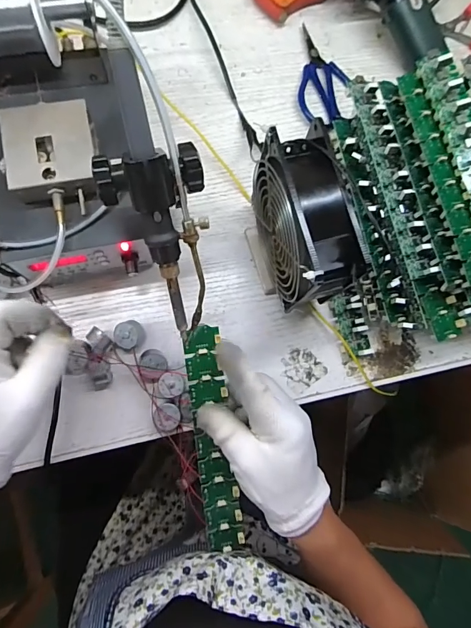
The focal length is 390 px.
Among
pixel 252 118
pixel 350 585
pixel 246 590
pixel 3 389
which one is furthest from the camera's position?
pixel 252 118

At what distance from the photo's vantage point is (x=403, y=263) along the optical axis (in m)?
0.344

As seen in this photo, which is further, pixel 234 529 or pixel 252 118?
pixel 252 118

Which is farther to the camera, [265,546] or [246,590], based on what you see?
[265,546]

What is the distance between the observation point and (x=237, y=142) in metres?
0.412

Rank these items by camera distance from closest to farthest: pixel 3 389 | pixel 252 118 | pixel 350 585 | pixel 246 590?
pixel 3 389 → pixel 246 590 → pixel 350 585 → pixel 252 118

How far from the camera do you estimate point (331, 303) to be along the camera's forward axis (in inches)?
15.21

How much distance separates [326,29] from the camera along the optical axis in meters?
0.448

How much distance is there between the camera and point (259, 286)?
38.7cm

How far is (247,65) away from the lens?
43.1 centimetres

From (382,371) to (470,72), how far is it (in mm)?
277

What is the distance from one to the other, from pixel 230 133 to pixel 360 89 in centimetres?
13.2

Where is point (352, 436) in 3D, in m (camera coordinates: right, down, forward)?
(0.267, 0.280, 0.899)

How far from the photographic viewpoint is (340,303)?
1.255ft

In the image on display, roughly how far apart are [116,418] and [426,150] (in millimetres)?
361

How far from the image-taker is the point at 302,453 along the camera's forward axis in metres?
0.297

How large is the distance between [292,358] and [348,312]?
0.071 metres

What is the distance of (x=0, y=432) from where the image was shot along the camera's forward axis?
237 mm

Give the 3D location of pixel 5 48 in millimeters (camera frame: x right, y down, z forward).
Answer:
(-173, -201, 298)

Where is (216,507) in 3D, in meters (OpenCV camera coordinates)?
(-0.016, 0.164, 0.334)

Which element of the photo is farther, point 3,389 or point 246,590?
point 246,590

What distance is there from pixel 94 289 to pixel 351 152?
0.271 meters

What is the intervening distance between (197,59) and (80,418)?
0.388m
